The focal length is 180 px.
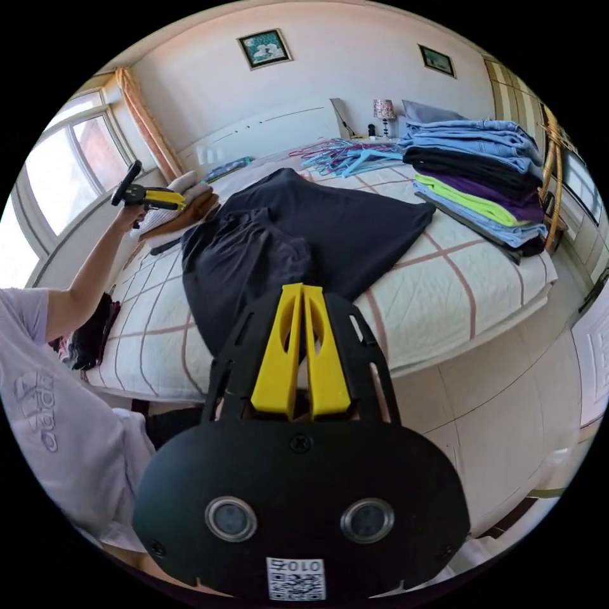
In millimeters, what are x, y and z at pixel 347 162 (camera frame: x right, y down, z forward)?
(187, -665, 619)

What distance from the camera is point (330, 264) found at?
0.313m

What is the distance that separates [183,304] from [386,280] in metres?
0.432

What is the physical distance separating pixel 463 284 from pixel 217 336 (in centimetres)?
43.5

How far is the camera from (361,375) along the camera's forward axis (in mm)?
68

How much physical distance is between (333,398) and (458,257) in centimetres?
36.8

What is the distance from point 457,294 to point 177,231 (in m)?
0.876

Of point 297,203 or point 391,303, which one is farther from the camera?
point 297,203

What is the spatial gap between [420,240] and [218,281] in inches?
17.03

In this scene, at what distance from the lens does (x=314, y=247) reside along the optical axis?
348 millimetres

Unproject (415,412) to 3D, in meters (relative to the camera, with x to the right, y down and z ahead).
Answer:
(0.456, 0.413, 0.582)

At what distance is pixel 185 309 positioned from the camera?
0.351 meters

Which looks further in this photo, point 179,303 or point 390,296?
point 179,303

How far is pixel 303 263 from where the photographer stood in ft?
1.042

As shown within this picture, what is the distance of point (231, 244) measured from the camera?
0.440 metres

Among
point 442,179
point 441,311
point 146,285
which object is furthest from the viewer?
point 146,285

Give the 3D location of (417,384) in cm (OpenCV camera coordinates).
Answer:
(48.0, 31.3, 63.9)

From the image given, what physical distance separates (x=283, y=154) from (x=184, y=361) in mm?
1776

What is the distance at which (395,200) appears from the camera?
0.400m

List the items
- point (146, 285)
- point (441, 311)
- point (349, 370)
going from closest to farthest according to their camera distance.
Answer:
point (349, 370) → point (441, 311) → point (146, 285)

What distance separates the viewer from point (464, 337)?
0.778ft

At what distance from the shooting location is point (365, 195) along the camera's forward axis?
0.439 meters

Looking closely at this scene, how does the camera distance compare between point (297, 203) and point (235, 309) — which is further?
point (297, 203)
